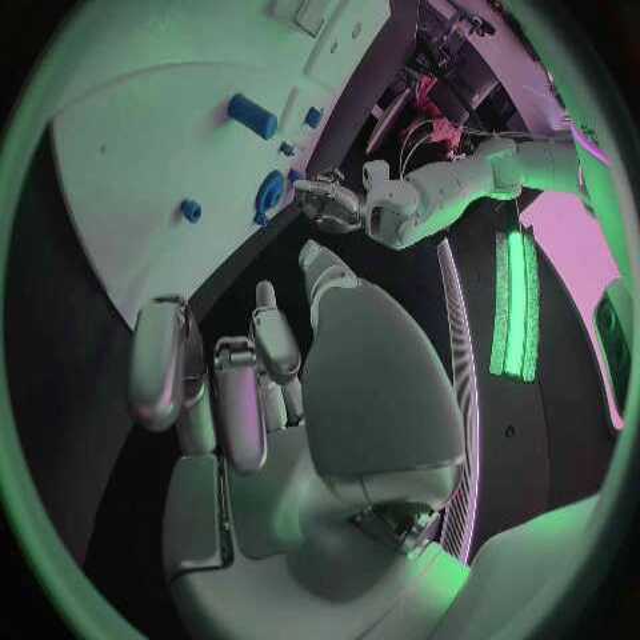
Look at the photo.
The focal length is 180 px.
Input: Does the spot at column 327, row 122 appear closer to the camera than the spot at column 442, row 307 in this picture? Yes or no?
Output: yes
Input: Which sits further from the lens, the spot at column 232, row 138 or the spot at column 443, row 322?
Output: spot at column 443, row 322
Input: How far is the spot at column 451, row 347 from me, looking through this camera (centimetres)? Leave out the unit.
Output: 137.6
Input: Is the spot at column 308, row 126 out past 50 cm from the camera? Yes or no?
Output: no
